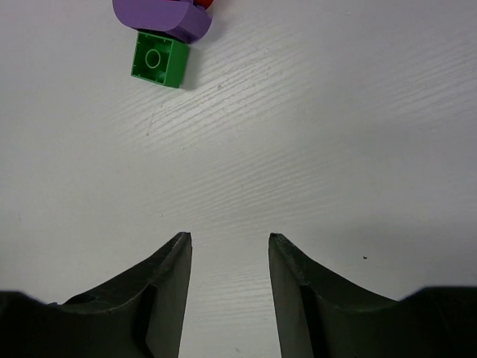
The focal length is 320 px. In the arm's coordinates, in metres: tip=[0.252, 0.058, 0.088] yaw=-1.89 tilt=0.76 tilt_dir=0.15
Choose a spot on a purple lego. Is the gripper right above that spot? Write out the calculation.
Purple lego: pixel (185, 20)
Going straight down, the gripper lands at: (281, 201)
Gap right in the image ≈ -0.058 m
Gap up in the image ≈ 0.120 m
Image right, in the arm's axes = (cos(yaw), sin(yaw)) = (cos(-1.89), sin(-1.89)) = (-0.314, -0.949)
Image up, in the arm's axes = (-sin(yaw), cos(yaw)) = (0.949, -0.314)
Move = gap right * image right + gap up * image up = -0.058 * (-0.314, -0.949) + 0.120 * (0.949, -0.314) = (0.132, 0.017) m
New position = tip + move = (0.252, 0.058) + (0.132, 0.017) = (0.384, 0.075) m
Length of the move = sqrt(0.132^2 + 0.017^2) = 0.133 m
Lined up (within 0.02 m)? 0.133 >= 0.02, so no
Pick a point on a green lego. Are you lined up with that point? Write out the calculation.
Green lego: pixel (161, 56)
Going straight down, the gripper lands at: (281, 201)
Gap right in the image ≈ -0.083 m
Gap up in the image ≈ 0.102 m
Image right, in the arm's axes = (cos(yaw), sin(yaw)) = (cos(-1.89), sin(-1.89)) = (-0.314, -0.949)
Image up, in the arm's axes = (-sin(yaw), cos(yaw)) = (0.949, -0.314)
Move = gap right * image right + gap up * image up = -0.083 * (-0.314, -0.949) + 0.102 * (0.949, -0.314) = (0.123, 0.047) m
New position = tip + move = (0.252, 0.058) + (0.123, 0.047) = (0.375, 0.105) m
Length of the move = sqrt(0.123^2 + 0.047^2) = 0.132 m
Lined up (within 0.02 m)? 0.132 >= 0.02, so no
